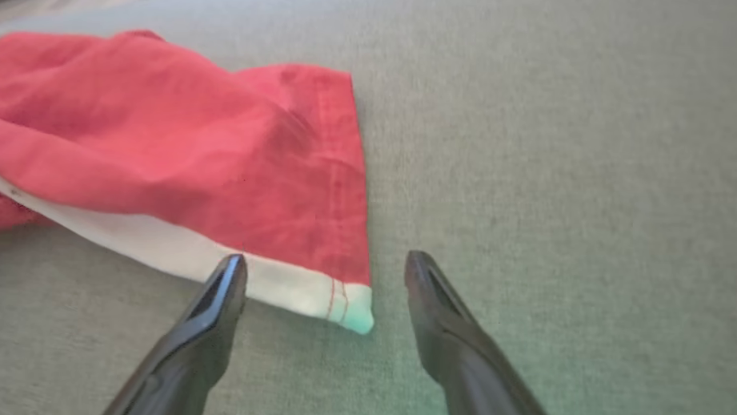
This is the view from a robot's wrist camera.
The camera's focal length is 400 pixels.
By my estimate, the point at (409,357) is 13.8 centimetres from the camera.
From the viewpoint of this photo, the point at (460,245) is 16.2 centimetres away.
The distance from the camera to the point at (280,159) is 15.3 centimetres.
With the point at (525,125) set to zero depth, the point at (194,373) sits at -12.9 centimetres.
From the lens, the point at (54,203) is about 15.0 centimetres away.
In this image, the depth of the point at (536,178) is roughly 17.9 centimetres.
